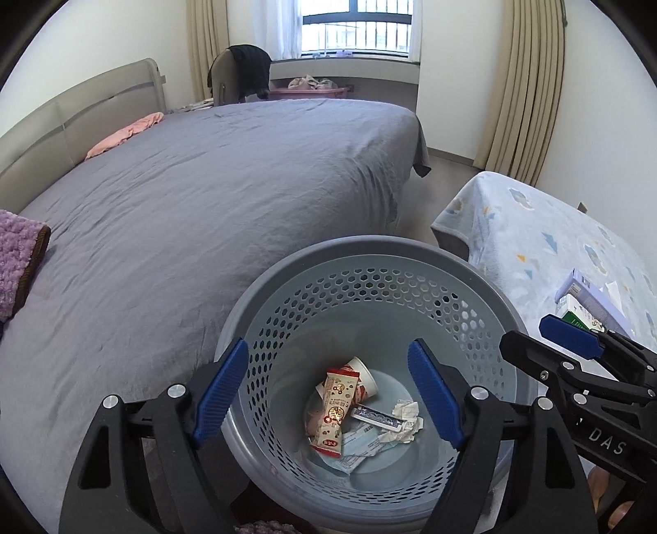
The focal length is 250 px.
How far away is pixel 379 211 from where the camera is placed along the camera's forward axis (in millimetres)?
563

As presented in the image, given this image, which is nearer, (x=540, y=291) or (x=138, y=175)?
(x=540, y=291)

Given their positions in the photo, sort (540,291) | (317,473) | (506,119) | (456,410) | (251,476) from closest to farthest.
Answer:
1. (456,410)
2. (251,476)
3. (540,291)
4. (317,473)
5. (506,119)

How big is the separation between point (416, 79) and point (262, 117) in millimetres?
1566

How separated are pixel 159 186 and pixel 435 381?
0.485m

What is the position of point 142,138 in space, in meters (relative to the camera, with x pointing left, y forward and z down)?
(0.959, 0.879, -0.701)

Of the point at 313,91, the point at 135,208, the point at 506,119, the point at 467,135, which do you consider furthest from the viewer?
the point at 313,91

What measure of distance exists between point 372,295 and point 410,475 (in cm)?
28.1

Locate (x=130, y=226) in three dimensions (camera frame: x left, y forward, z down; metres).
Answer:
(0.285, 0.274, -0.069)

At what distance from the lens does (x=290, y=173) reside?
0.362 m

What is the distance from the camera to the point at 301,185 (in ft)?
1.131

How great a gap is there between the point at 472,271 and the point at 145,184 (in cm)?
55.7

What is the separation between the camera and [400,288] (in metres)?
0.292

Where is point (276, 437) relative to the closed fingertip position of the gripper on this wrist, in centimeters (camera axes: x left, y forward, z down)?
(4.9, 6.8, 11.9)

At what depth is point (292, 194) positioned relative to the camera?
1.070 feet

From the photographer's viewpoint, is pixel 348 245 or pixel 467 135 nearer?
pixel 348 245

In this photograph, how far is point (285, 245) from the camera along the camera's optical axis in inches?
11.13

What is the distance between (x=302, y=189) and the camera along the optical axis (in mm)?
339

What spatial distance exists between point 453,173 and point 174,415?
1.896 meters

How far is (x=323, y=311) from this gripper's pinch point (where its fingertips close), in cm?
17.5

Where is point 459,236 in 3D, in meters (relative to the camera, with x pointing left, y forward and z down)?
(-0.318, 0.555, -0.094)

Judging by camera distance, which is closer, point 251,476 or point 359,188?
point 251,476

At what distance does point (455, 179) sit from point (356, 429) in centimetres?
166.4

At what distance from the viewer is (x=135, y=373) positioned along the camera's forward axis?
149 mm

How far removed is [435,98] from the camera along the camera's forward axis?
55.62 inches

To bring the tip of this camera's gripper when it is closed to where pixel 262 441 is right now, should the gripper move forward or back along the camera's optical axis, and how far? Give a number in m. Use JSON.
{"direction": "forward", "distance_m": 0.023}

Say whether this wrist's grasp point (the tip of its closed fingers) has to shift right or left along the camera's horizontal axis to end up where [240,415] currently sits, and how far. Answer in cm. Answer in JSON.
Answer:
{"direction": "left", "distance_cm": 6.1}
